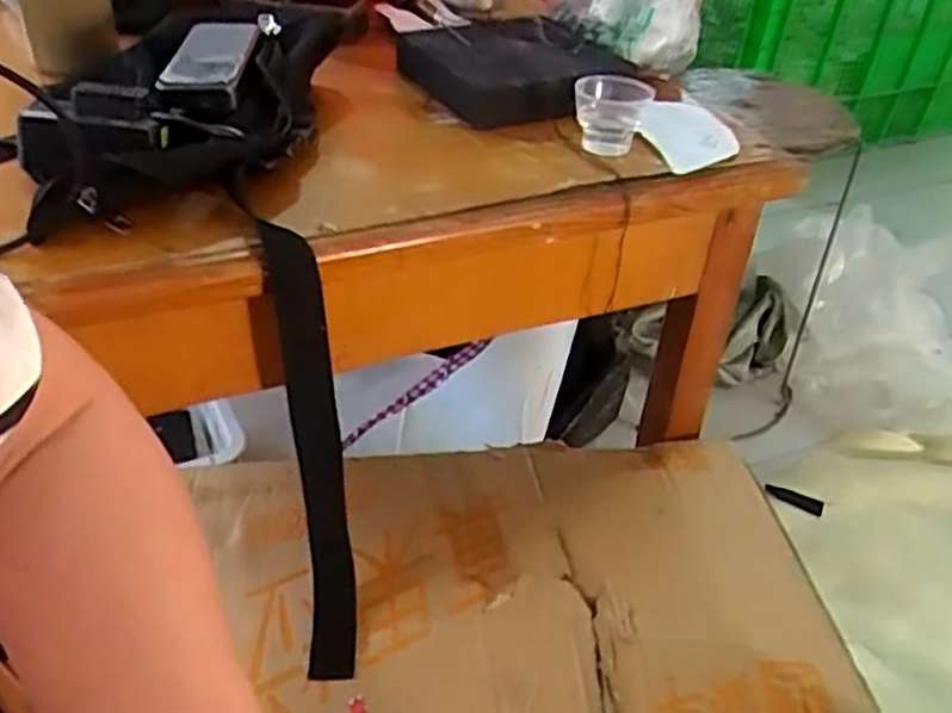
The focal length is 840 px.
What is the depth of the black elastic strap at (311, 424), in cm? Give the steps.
Endpoints: (288, 229), (340, 679)
Actual span ≈ 29.2 cm
Span in the image = √((340 - 288)² + (679 - 229)²) = 453 px
Depth = focal length · actual span / span in the image = 840 · 29.2 / 453 = 54.1 cm
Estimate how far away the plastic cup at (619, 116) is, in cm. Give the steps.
Endpoints: (615, 75), (615, 157)
Actual span ≈ 5.9 cm
Span in the image = 157 - 75 = 82 px
Depth = focal length · actual span / span in the image = 840 · 5.9 / 82 = 60.4 cm
